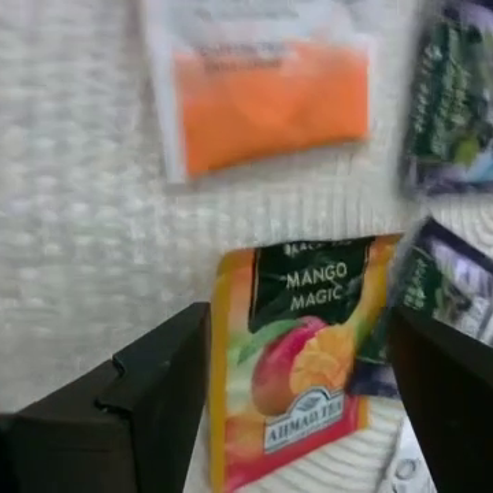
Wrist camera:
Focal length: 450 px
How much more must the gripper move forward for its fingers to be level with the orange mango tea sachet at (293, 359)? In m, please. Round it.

About 0.02 m, forward only.

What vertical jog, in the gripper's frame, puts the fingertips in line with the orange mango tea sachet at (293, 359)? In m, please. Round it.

It's 0.02 m down.

